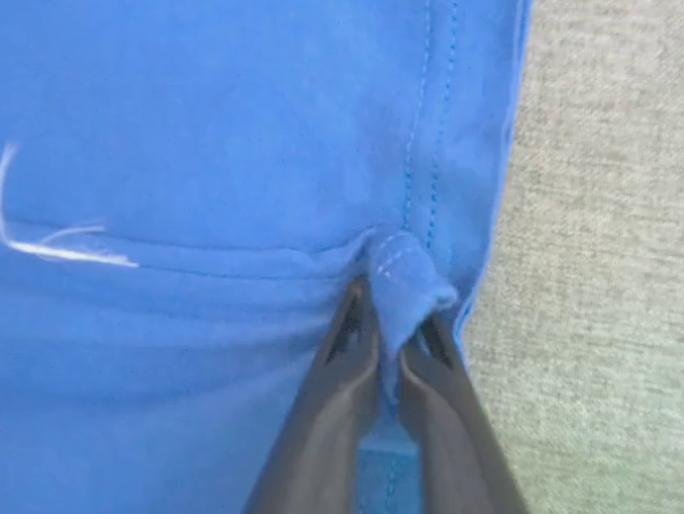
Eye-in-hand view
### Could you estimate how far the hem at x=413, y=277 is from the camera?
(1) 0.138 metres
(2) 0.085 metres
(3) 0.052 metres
(2)

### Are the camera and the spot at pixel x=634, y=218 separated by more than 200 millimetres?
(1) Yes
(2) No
(2)

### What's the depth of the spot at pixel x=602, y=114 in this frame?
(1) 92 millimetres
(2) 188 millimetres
(1)

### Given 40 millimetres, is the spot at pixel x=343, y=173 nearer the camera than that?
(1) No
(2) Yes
(1)

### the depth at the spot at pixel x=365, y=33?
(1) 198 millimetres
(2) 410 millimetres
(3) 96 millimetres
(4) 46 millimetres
(3)

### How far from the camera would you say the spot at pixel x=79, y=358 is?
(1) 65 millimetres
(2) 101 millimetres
(2)

